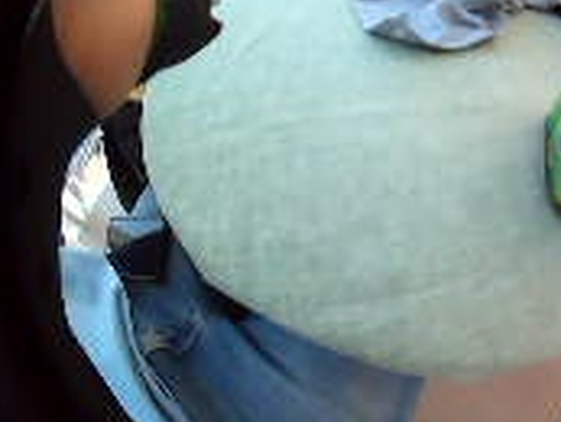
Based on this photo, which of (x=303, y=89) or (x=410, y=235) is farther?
(x=303, y=89)

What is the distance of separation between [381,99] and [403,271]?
0.13 m

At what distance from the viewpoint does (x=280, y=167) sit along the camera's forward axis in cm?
18.0

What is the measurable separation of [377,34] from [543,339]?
11.84 inches

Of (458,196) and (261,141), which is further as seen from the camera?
(261,141)

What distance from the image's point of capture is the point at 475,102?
16.1 centimetres

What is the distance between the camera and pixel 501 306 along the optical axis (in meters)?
0.11

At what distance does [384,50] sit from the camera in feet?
0.68

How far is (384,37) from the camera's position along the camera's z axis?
21.4 cm

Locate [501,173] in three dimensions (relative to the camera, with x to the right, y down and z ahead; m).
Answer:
(0.146, -0.020, 0.135)

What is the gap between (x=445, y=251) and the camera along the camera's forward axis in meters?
0.13

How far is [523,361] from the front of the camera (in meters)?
0.09

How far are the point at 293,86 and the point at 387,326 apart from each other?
18.7 cm

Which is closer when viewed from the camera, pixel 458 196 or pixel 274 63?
pixel 458 196

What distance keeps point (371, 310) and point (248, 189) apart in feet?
0.34

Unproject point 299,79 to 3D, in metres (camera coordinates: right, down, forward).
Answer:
(0.010, -0.108, 0.210)

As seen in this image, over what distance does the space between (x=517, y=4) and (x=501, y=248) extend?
398mm

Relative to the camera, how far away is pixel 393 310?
0.423 feet

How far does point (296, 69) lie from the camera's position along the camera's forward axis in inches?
8.53

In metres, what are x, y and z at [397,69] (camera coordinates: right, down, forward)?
(0.093, -0.123, 0.193)

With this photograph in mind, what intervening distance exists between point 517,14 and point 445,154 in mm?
334
